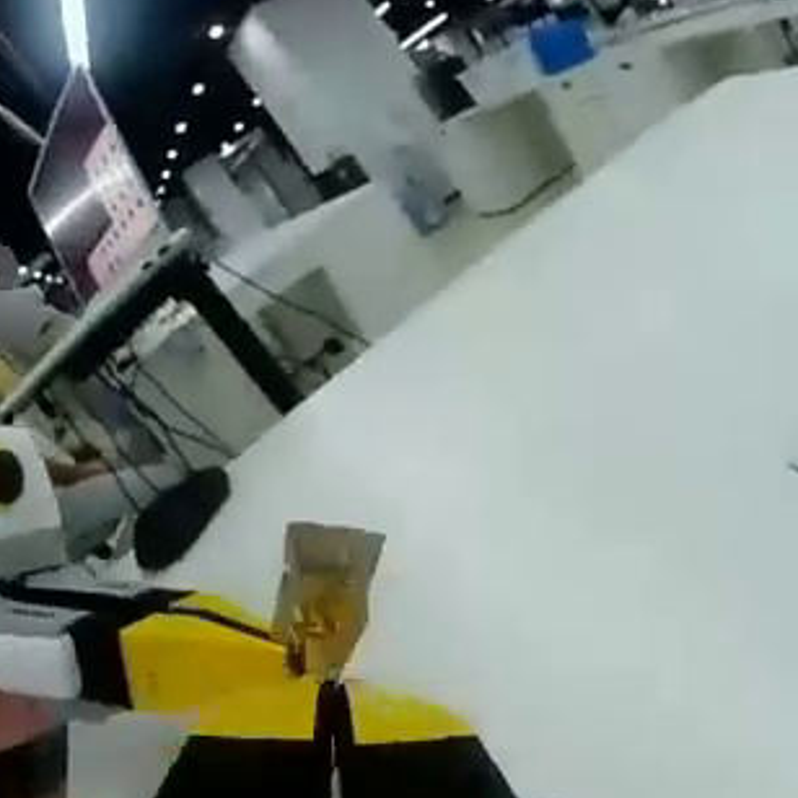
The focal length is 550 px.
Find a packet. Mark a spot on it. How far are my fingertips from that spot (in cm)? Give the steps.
Where the fingertips would meet: at (379, 669), depth ≈ 12.8 cm
Packet: at (327, 592), depth ≈ 15.1 cm
Ahead = object depth − fingertip depth = 15.1 − 12.8 = 2.3 cm
Right of the fingertips ≈ -1.3 cm
Down from the fingertips ≈ -1.4 cm
Total distance = √(ahead² + right² + down²) = √(2.3² + (-1.3)² + (-1.4)²) = 3.0 cm
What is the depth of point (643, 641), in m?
0.15
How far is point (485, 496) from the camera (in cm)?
24.9
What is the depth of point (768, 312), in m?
0.21
